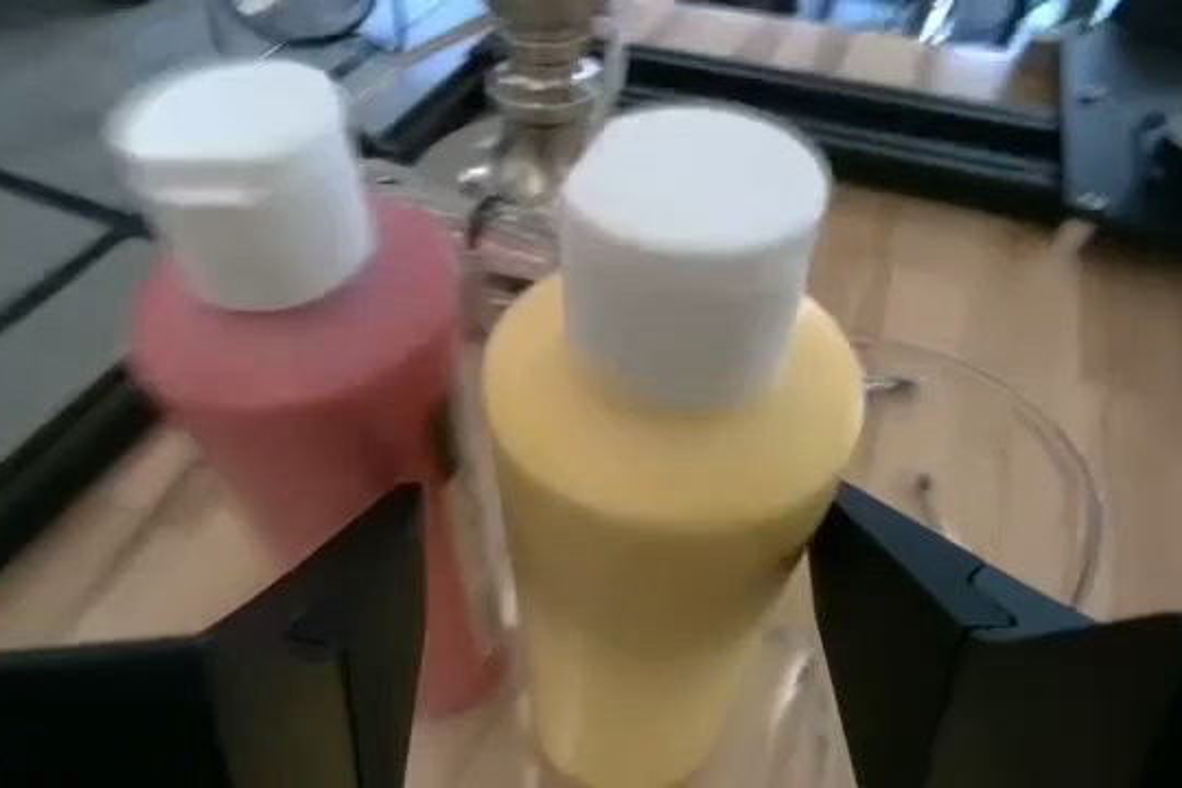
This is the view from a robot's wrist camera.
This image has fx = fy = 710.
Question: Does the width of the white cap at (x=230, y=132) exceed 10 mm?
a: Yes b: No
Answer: a

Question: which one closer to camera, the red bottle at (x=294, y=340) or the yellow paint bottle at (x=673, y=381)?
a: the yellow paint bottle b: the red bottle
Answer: a

